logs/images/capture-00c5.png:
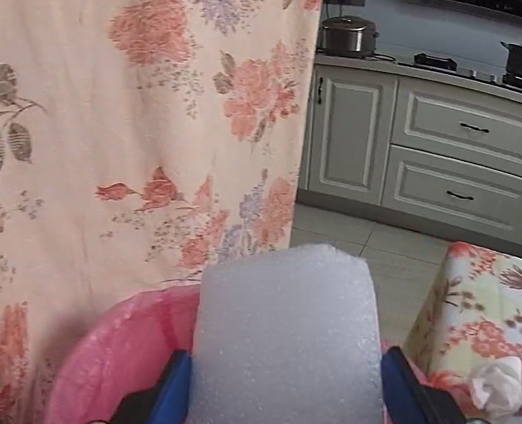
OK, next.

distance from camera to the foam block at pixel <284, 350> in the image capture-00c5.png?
Approx. 4.1 in
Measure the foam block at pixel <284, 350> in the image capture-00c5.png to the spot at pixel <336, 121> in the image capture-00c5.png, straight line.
Approx. 69.8 in
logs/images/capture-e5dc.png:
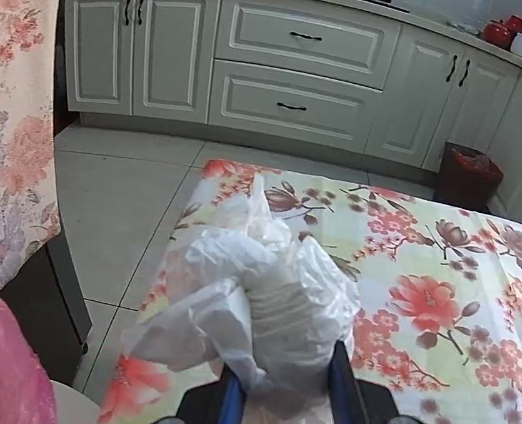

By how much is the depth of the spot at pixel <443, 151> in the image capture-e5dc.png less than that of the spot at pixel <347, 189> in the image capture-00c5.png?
11.0 in
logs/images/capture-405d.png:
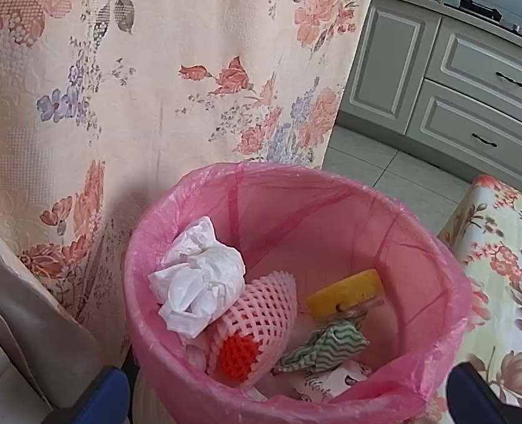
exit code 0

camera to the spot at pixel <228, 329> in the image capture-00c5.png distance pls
Approx. 4.4 in
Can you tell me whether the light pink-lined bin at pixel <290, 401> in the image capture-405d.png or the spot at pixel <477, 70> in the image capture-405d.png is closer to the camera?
The light pink-lined bin at pixel <290, 401> in the image capture-405d.png
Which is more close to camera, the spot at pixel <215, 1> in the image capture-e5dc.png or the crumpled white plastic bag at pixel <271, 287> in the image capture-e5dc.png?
The crumpled white plastic bag at pixel <271, 287> in the image capture-e5dc.png
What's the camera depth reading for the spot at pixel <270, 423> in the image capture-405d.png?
Approx. 6.7 in
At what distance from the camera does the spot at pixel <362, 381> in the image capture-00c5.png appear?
Approx. 3.8 in
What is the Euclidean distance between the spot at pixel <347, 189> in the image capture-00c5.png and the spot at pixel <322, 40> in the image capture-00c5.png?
Approx. 30.4 in
